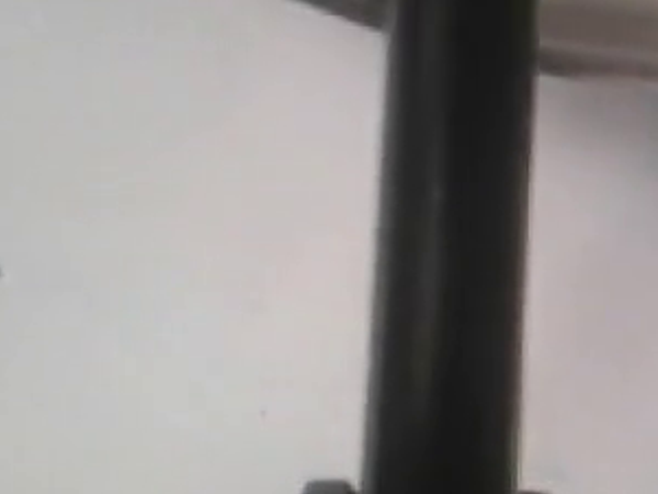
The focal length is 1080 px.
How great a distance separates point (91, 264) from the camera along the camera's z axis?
0.585ft

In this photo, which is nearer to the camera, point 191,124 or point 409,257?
point 409,257

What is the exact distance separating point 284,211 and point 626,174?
0.053 metres

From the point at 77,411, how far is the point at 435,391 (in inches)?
4.48

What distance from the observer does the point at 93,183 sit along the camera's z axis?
172 mm

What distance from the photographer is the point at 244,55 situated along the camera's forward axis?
0.159m

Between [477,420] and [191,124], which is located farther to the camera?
[191,124]

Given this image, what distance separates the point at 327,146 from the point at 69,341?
5.8 cm

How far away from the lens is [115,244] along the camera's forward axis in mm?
176

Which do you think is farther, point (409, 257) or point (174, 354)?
point (174, 354)

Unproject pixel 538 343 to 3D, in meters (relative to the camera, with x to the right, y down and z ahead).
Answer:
(0.034, 0.016, 0.173)

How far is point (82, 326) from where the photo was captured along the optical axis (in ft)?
0.604

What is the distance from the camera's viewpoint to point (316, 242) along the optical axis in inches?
6.72

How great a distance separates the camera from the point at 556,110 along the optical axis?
15.5cm

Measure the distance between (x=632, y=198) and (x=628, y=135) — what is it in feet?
0.034

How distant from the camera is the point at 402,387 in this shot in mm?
94

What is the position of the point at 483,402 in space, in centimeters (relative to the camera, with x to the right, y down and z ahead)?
(1.3, 1.4, 9.3)

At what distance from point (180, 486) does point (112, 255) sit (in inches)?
1.84

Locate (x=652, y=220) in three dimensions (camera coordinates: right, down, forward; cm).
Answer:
(4.9, -0.4, 16.0)

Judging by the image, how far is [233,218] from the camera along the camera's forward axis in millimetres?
171
